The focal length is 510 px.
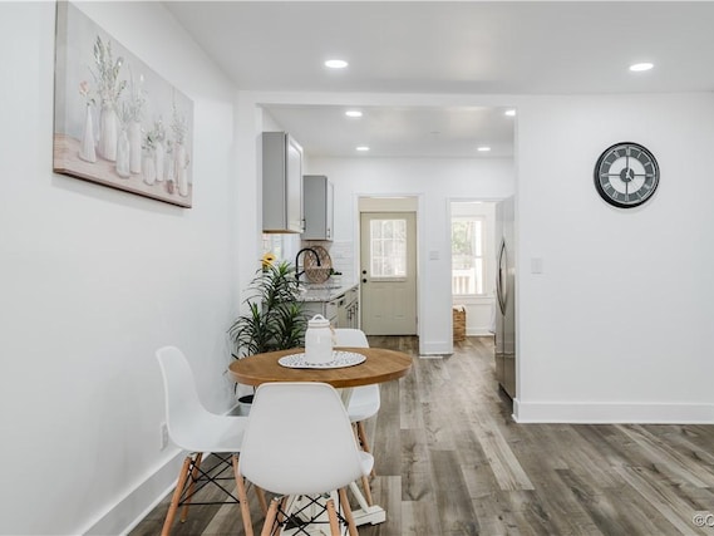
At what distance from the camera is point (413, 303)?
323 inches

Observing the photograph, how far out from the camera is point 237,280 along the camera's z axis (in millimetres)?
3827

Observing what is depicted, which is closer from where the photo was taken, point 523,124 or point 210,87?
point 210,87

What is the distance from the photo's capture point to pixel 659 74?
3.46 m

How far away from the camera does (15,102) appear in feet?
5.26

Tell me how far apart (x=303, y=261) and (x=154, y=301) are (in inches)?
156

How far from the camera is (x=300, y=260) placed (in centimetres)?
643

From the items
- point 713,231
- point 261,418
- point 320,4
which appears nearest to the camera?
point 261,418

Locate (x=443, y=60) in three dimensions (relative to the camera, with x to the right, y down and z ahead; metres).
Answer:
(0.55, -1.32, 3.24)

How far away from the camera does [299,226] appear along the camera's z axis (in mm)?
4601

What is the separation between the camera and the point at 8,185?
1.57m

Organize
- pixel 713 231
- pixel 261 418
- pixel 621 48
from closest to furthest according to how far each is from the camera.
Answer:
pixel 261 418 → pixel 621 48 → pixel 713 231

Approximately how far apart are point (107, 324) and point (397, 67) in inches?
93.5

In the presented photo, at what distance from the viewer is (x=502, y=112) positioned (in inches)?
175

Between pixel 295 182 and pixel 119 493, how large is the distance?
2764 mm

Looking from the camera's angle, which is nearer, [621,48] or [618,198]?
[621,48]

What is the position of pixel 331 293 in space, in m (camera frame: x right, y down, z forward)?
(-0.24, 0.24, 4.96)

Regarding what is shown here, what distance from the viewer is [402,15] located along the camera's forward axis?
2.64m

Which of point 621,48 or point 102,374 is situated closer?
point 102,374

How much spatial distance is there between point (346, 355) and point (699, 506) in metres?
1.90

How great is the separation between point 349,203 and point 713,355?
4.17 metres

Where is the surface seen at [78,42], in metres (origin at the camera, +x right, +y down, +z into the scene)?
(-1.00, -0.81, 1.85)

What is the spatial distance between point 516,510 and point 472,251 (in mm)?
6018
